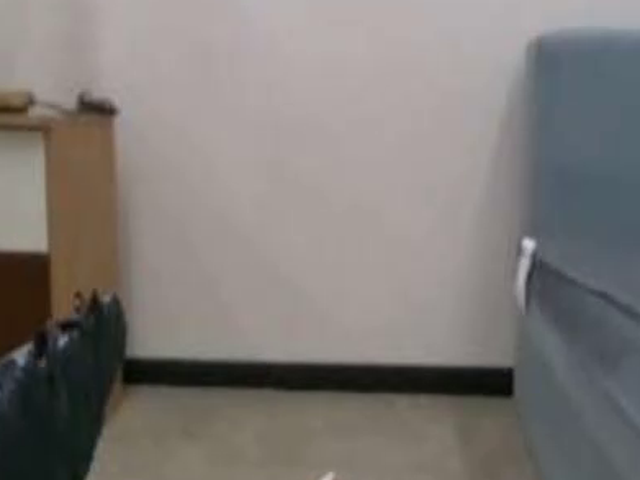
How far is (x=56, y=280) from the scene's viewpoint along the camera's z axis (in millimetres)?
1355

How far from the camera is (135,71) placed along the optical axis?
1.699 metres

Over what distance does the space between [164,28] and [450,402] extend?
830 mm

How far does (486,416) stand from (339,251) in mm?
403

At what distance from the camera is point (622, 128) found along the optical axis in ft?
4.792

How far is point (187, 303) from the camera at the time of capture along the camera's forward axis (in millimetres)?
1722

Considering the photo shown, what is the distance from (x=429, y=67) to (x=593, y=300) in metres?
0.777

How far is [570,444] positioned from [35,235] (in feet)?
2.856

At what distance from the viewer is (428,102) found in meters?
1.657

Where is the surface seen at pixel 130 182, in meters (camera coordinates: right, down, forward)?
(-0.390, -0.085, 1.714)

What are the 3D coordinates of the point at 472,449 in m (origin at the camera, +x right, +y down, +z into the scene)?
(0.284, 0.293, 1.439)

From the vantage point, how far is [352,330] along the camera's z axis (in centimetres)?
170.4

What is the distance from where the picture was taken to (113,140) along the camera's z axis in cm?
162.3

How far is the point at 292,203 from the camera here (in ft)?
5.558

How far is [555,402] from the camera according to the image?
3.587ft

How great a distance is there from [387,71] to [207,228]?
17.69 inches

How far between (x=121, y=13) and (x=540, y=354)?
101.0 centimetres

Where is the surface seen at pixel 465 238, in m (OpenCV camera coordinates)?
(0.312, 0.000, 1.672)
